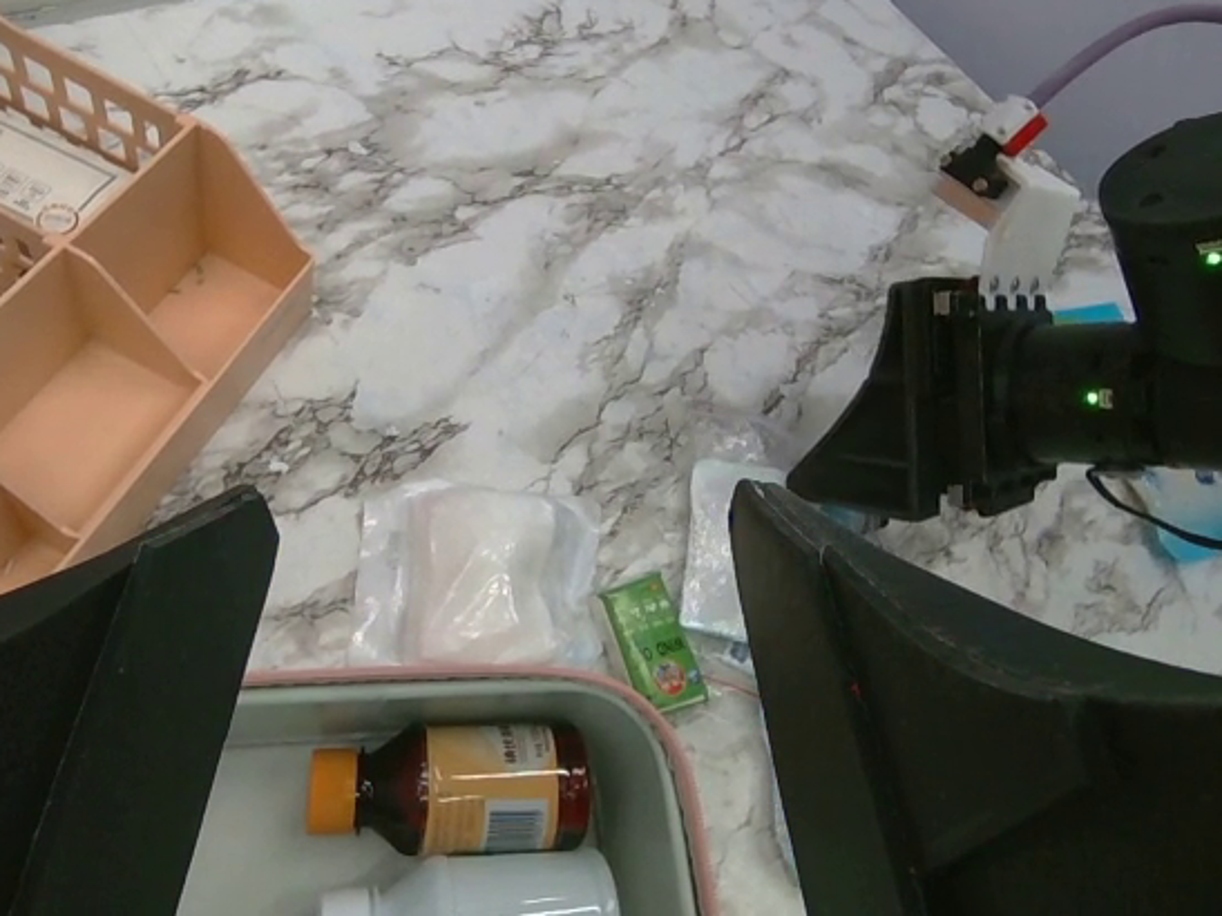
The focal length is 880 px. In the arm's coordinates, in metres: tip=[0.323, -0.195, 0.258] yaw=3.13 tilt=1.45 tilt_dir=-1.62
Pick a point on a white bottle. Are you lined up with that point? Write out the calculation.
White bottle: at (566, 883)
Spot straight below the gripper: (380, 744)
Error right in the image ≈ 0.067 m
Error up in the image ≈ -0.045 m
Image right, in the arm's axes = (cos(yaw), sin(yaw)) = (cos(3.13), sin(3.13)) = (-1.000, 0.012)
Image up, in the arm's axes = (-sin(yaw), cos(yaw)) = (-0.012, -1.000)
Move = error right × image right + error up × image up = 0.067 × (-1.000, 0.012) + (-0.045) × (-0.012, -1.000) = (-0.066, 0.046) m
New position = tip + move = (0.323, -0.195) + (-0.066, 0.046) = (0.257, -0.149) m
Distance to move = √((-0.066)² + 0.046²) = 0.080 m
Lined up (within 0.02 m)? 0.080 ≥ 0.02, so no
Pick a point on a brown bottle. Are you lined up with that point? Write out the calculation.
Brown bottle: at (447, 789)
Spot straight below the gripper: (380, 744)
Error right in the image ≈ 0.023 m
Error up in the image ≈ -0.017 m
Image right, in the arm's axes = (cos(yaw), sin(yaw)) = (cos(3.13), sin(3.13)) = (-1.000, 0.012)
Image up, in the arm's axes = (-sin(yaw), cos(yaw)) = (-0.012, -1.000)
Move = error right × image right + error up × image up = 0.023 × (-1.000, 0.012) + (-0.017) × (-0.012, -1.000) = (-0.023, 0.017) m
New position = tip + move = (0.323, -0.195) + (-0.023, 0.017) = (0.300, -0.178) m
Distance to move = √((-0.023)² + 0.017²) = 0.029 m
Lined up (within 0.02 m)? 0.029 ≥ 0.02, so no
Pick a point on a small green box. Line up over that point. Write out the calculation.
Small green box: at (640, 615)
Spot straight below the gripper: (380, 744)
Error right in the image ≈ 0.109 m
Error up in the image ≈ 0.060 m
Image right, in the arm's axes = (cos(yaw), sin(yaw)) = (cos(3.13), sin(3.13)) = (-1.000, 0.012)
Image up, in the arm's axes = (-sin(yaw), cos(yaw)) = (-0.012, -1.000)
Move = error right × image right + error up × image up = 0.109 × (-1.000, 0.012) + 0.060 × (-0.012, -1.000) = (-0.110, -0.059) m
New position = tip + move = (0.323, -0.195) + (-0.110, -0.059) = (0.213, -0.254) m
Distance to move = √((-0.110)² + (-0.059)²) = 0.125 m
Lined up to begin with (within 0.02 m)? 0.125 ≥ 0.02, so no
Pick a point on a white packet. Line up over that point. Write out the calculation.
White packet: at (472, 577)
Spot straight below the gripper: (380, 744)
Error right in the image ≈ 0.033 m
Error up in the image ≈ 0.069 m
Image right, in the arm's axes = (cos(yaw), sin(yaw)) = (cos(3.13), sin(3.13)) = (-1.000, 0.012)
Image up, in the arm's axes = (-sin(yaw), cos(yaw)) = (-0.012, -1.000)
Move = error right × image right + error up × image up = 0.033 × (-1.000, 0.012) + 0.069 × (-0.012, -1.000) = (-0.034, -0.069) m
New position = tip + move = (0.323, -0.195) + (-0.034, -0.069) = (0.289, -0.264) m
Distance to move = √((-0.034)² + (-0.069)²) = 0.077 m
Lined up to begin with (within 0.02 m)? 0.077 ≥ 0.02, so no
